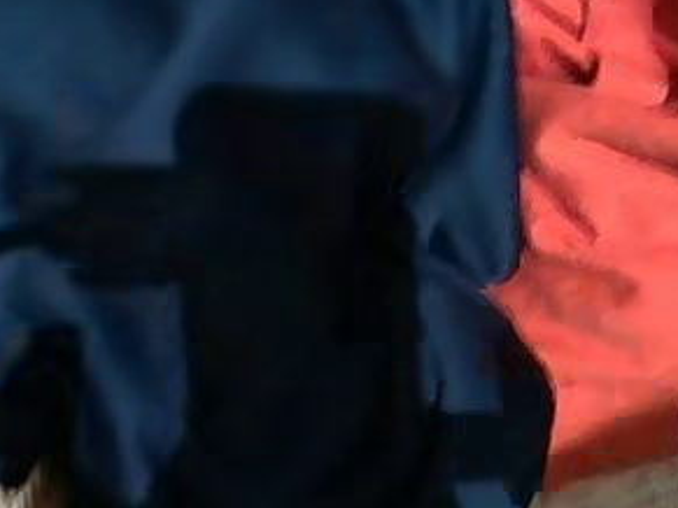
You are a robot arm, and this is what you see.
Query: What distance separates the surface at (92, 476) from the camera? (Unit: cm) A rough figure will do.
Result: It's 19 centimetres away.
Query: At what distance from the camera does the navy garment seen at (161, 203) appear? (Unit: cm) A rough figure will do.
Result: Its depth is about 18 centimetres.
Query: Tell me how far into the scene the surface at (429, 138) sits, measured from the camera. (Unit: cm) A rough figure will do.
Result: 20 centimetres from the camera.
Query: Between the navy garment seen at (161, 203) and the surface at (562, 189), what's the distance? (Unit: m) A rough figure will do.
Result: 0.09 metres or so.
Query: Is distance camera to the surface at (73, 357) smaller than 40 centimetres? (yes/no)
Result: Yes
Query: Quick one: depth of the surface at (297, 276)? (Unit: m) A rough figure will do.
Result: Roughly 0.19 metres.
